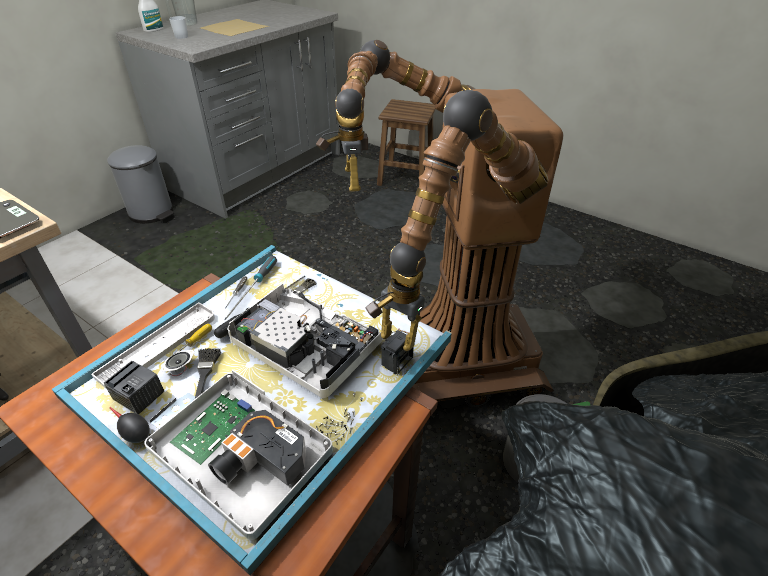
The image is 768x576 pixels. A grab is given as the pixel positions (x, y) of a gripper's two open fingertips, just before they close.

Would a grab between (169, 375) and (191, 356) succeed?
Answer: No

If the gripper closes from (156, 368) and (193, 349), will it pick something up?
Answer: No

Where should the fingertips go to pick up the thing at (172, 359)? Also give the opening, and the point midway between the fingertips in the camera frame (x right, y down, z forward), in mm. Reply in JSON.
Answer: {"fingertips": [[161, 375], [198, 355]], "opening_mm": 89, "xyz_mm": [-470, 178, 1142]}

